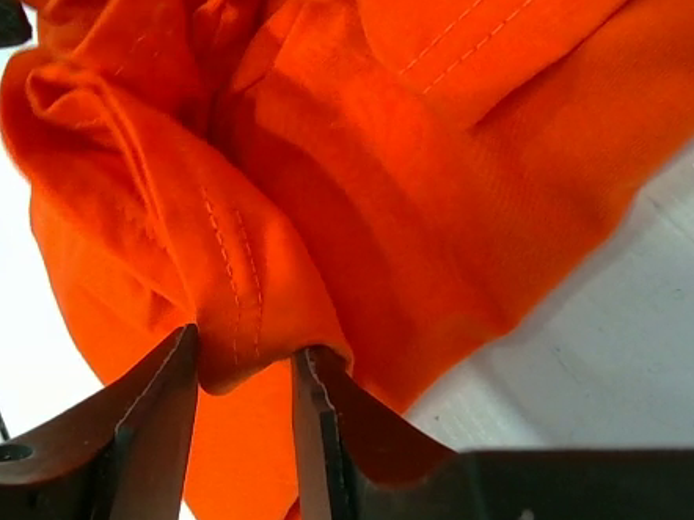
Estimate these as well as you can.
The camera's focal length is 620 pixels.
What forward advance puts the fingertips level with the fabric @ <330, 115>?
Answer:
51 millimeters.
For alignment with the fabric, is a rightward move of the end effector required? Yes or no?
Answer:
Yes.
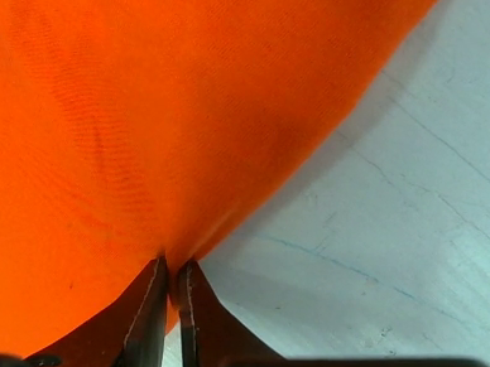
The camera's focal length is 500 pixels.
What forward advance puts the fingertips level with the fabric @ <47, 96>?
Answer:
36 millimeters.
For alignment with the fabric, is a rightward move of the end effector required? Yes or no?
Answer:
No.
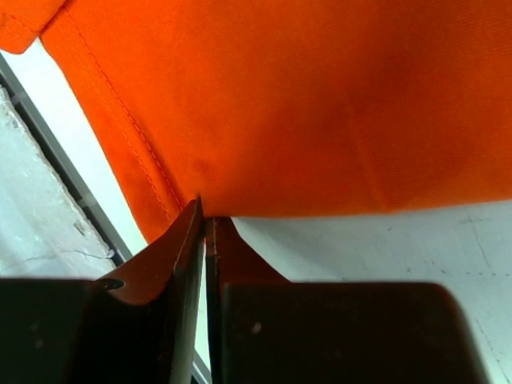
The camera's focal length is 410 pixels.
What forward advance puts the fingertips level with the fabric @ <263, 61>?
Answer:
8 millimeters.
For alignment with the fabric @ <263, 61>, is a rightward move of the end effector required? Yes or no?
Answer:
Yes.
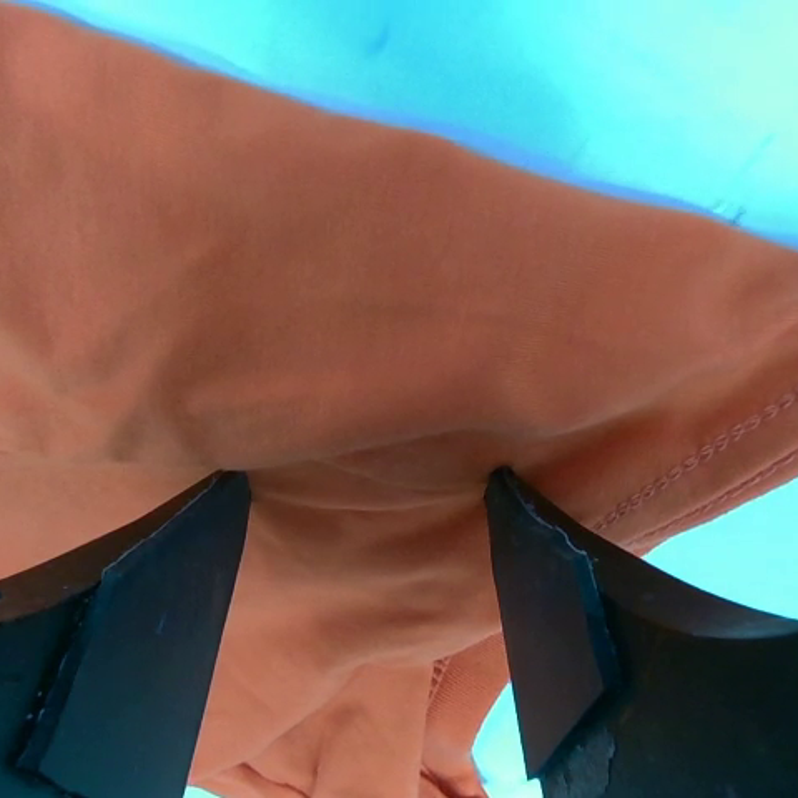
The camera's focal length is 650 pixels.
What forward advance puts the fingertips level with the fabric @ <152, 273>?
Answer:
18 millimeters.
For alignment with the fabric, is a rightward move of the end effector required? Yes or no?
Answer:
No.
